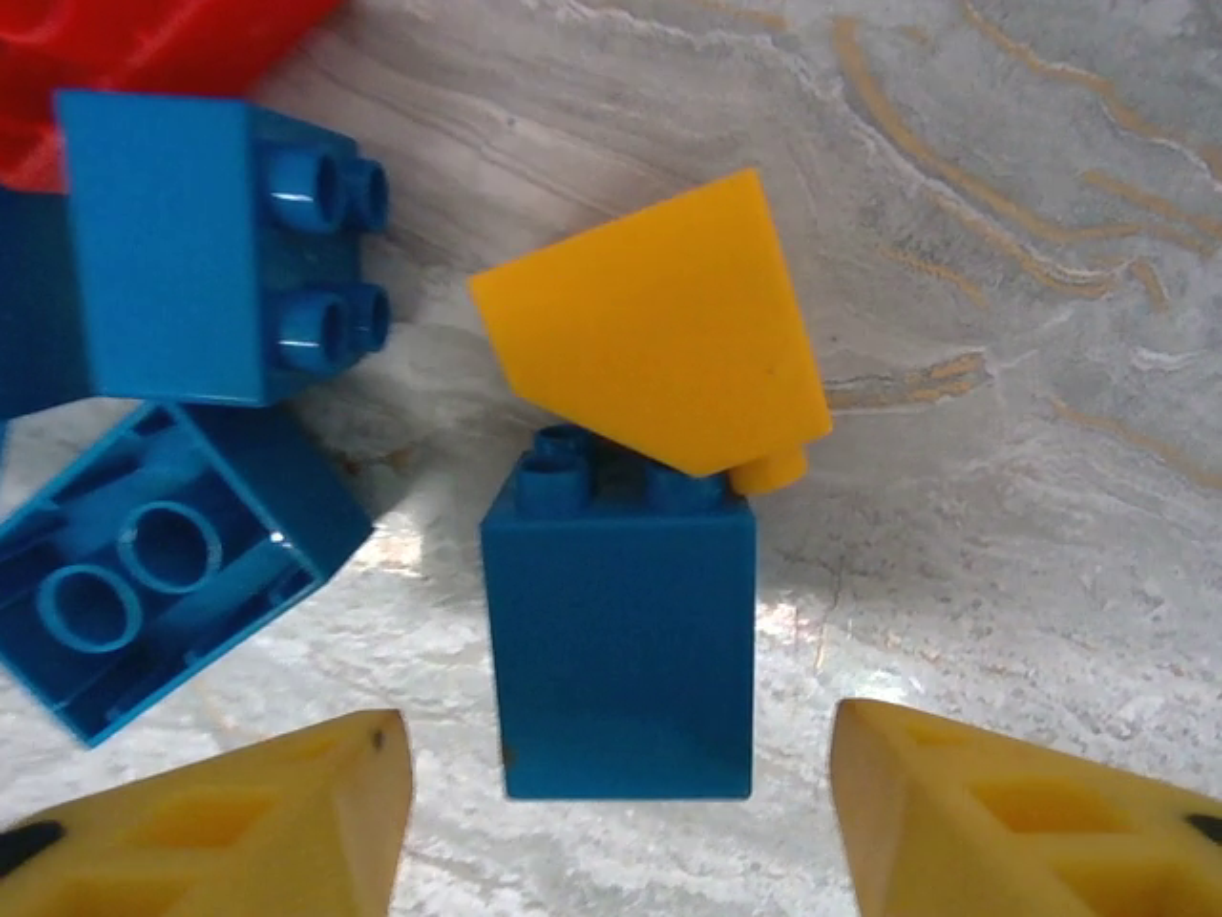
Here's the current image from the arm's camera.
[INFO] the blue brick seen at 222,214 to the red lego seen at 138,46 dist (cm): 2.3
[INFO] the yellow lego seen at 652,329 width estimate (cm): 2.8
[INFO] the blue brick seen at 222,214 width, estimated (cm): 3.4
[INFO] camera-to-blue lego seen at 617,554 distance (cm): 8.5
[INFO] range the blue lego seen at 617,554 to the yellow lego seen at 652,329 (cm): 2.6
